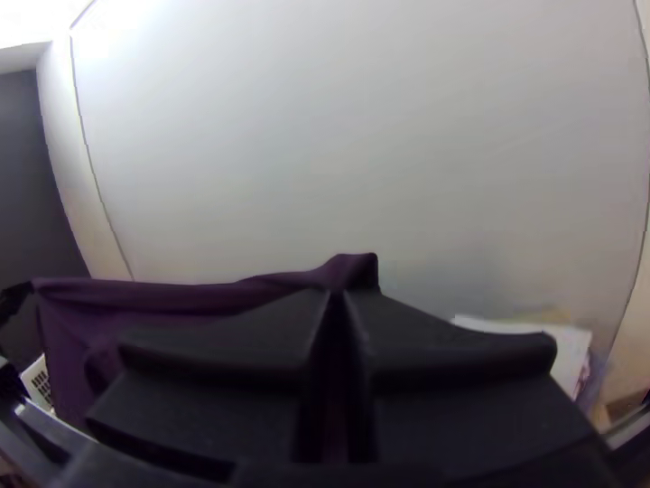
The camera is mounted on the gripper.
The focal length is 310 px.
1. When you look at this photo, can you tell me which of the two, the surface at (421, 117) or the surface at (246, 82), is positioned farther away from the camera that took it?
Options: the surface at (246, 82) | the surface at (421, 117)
the surface at (246, 82)
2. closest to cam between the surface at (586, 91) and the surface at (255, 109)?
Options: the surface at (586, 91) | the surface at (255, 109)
the surface at (586, 91)
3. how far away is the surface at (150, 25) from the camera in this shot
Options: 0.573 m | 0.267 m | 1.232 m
0.573 m
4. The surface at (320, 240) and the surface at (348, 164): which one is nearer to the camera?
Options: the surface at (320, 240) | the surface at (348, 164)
the surface at (348, 164)
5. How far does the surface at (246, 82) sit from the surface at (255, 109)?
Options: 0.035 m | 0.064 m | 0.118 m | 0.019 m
0.064 m
